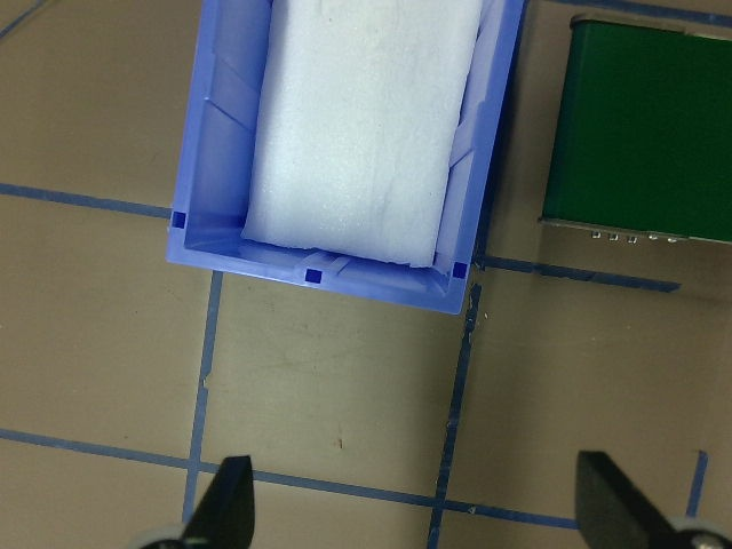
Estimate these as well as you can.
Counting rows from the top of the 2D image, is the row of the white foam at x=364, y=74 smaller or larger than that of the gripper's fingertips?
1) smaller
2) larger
1
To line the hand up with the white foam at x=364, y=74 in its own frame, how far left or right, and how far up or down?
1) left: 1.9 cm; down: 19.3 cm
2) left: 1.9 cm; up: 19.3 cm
2
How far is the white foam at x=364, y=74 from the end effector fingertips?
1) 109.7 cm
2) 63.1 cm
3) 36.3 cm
3
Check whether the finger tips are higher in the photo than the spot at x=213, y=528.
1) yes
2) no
1
